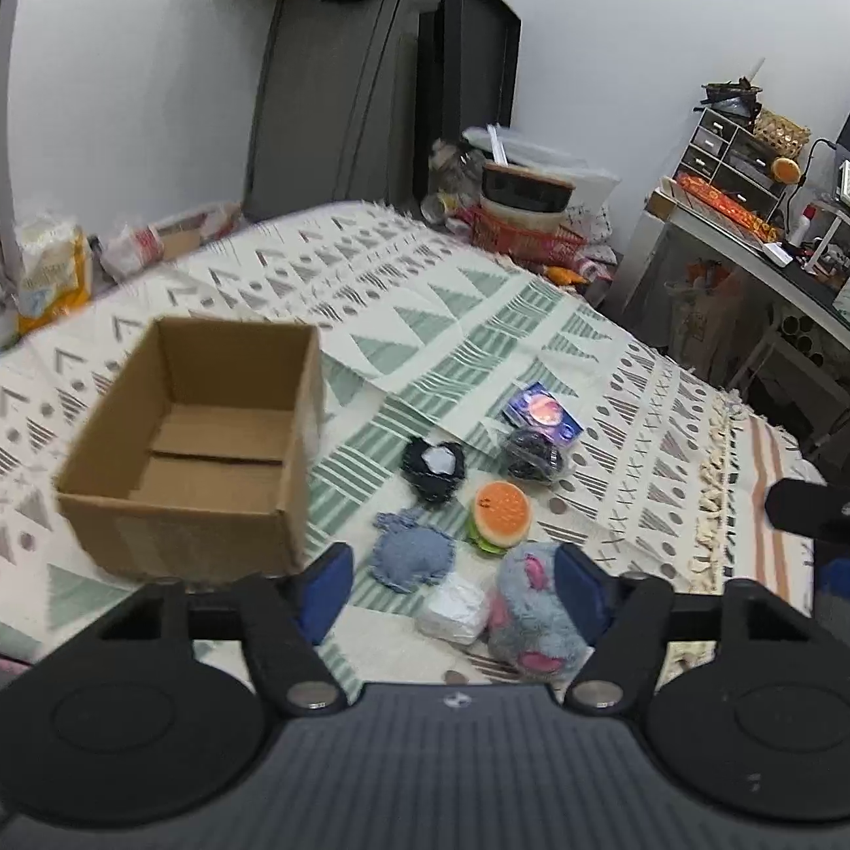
Question: Moving at the same steady speed straight from the camera, which could the gripper reach last, the glossy blue packet at 542,413 or the crumpled white wad?
Answer: The glossy blue packet

Question: Calling sorted(objects, key=lambda o: o.y) on pixel coordinates with y pointing down, which is last, the black ruffled pouch or the crumpled white wad?
Answer: The crumpled white wad

